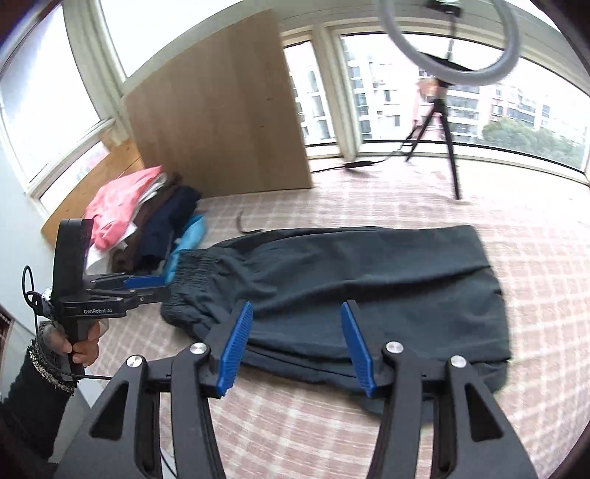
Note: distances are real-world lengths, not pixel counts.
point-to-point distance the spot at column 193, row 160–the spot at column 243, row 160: 163 millimeters
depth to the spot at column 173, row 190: 462 millimeters
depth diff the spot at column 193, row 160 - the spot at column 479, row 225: 251 millimeters
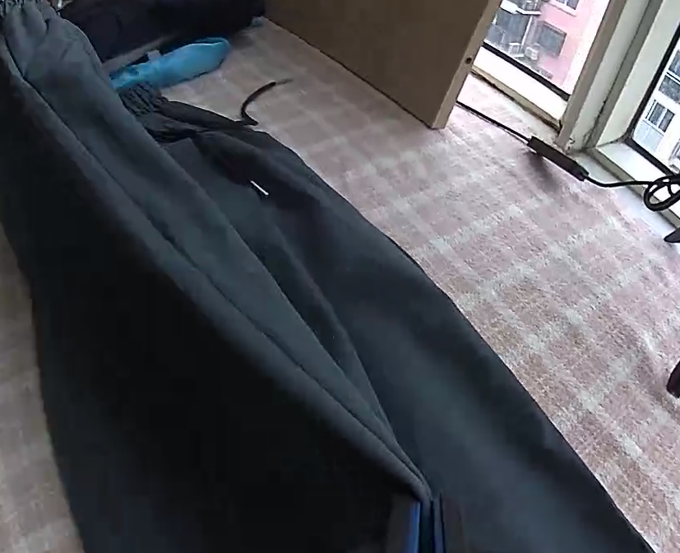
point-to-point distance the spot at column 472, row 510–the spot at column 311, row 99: 411 millimeters
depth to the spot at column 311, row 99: 491 millimeters
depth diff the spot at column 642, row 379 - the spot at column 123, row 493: 73 millimeters
